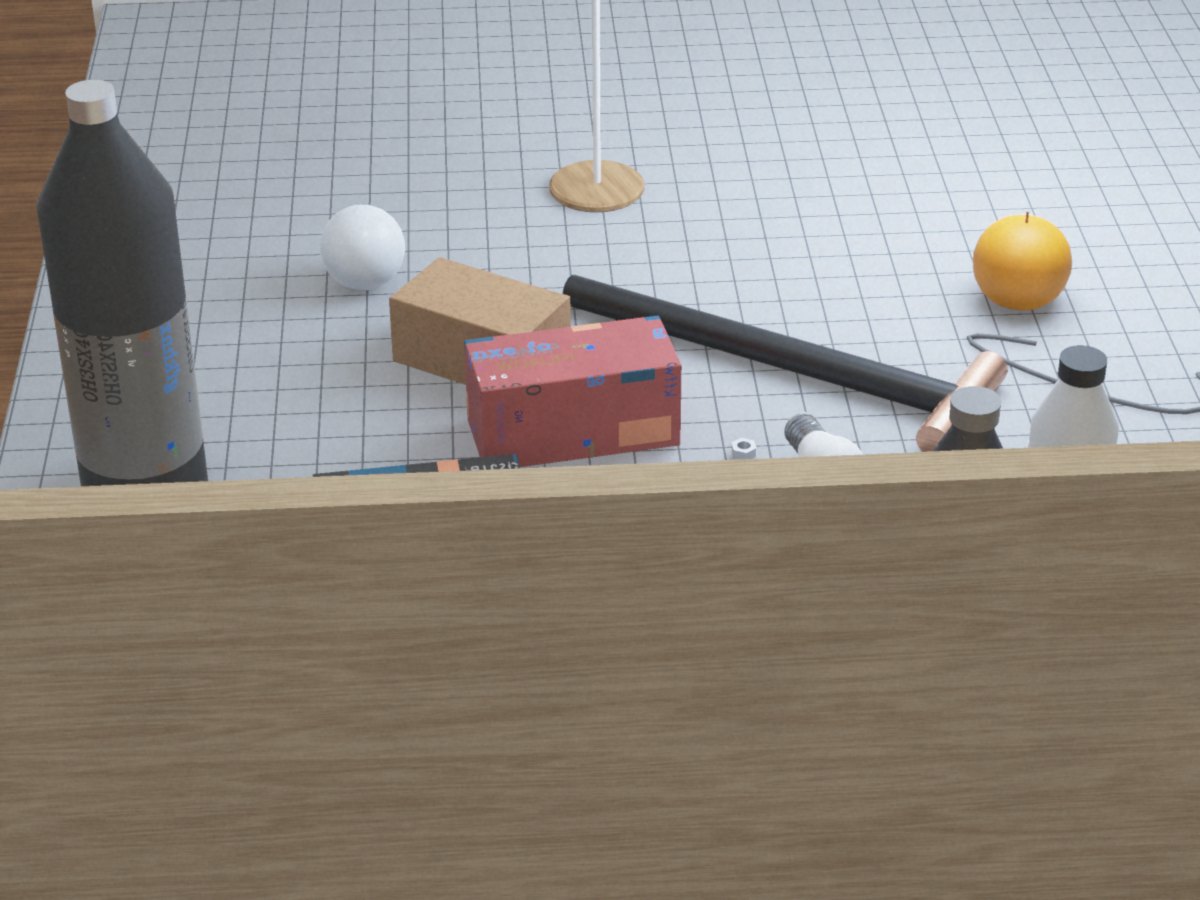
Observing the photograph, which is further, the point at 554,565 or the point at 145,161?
the point at 145,161

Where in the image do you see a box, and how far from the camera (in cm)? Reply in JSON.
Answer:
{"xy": [574, 391], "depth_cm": 171.5}

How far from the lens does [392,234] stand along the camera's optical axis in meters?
1.907

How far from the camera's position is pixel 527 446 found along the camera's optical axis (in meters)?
1.733

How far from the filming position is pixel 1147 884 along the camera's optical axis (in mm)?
1107

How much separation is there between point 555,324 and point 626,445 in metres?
0.121

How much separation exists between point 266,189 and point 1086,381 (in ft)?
2.657

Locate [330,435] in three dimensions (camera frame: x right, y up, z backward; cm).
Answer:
(-19.5, 1.1, -177.6)

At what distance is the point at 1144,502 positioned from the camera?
3.214ft

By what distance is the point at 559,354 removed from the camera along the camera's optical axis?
1734 mm

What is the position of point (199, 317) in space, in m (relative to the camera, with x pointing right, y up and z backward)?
(-0.312, 0.103, -1.907)

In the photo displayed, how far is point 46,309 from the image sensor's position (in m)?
1.918

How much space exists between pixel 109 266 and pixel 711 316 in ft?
1.614

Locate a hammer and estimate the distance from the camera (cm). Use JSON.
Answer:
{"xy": [794, 353], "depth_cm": 182.3}

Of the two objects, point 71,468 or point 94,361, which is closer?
point 94,361

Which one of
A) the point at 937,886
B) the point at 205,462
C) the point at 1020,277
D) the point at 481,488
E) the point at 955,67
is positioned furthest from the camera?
the point at 955,67

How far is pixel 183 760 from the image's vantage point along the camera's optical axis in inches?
40.44

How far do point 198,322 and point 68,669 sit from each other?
931 millimetres

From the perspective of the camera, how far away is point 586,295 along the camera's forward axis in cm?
189.3
